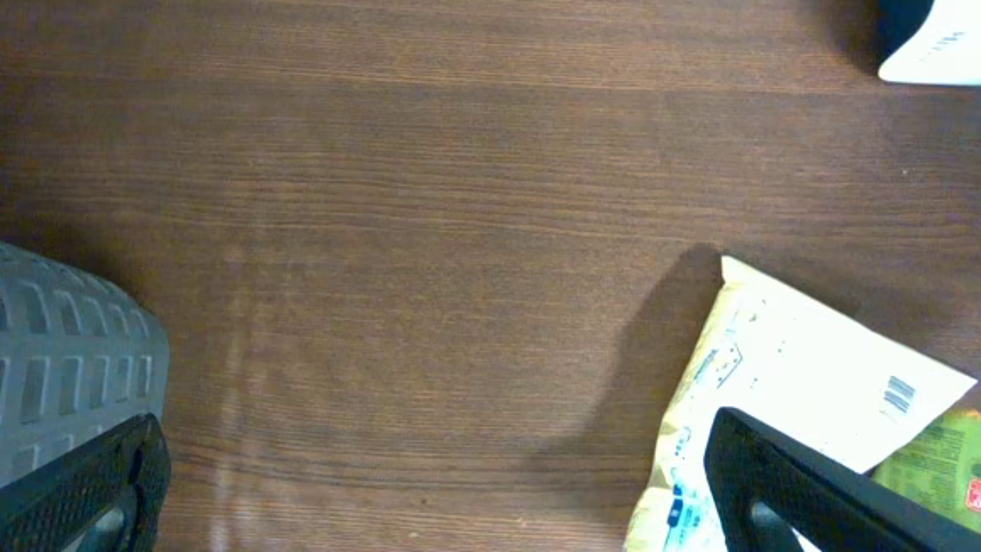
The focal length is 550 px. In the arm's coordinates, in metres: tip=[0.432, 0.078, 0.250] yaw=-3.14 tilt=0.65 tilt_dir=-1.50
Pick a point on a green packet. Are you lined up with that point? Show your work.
Green packet: pixel (931, 473)
Spot straight below the gripper: (458, 380)
Offset right in the image ≈ 0.249 m
Offset up in the image ≈ -0.043 m
Image right, in the arm's axes = (cos(yaw), sin(yaw)) = (cos(-3.14), sin(-3.14)) = (-1.000, -0.002)
Image up, in the arm's axes = (-sin(yaw), cos(yaw)) = (0.002, -1.000)
Move = offset right * image right + offset up * image up = 0.249 * (-1.000, -0.002) + (-0.043) * (0.002, -1.000) = (-0.249, 0.043) m
Target = tip + move = (0.432, 0.078) + (-0.249, 0.043) = (0.183, 0.121) m
Length of the move = sqrt((-0.249)^2 + 0.043^2) = 0.253 m
Lined up (within 0.02 m)? 0.253 >= 0.02, so no
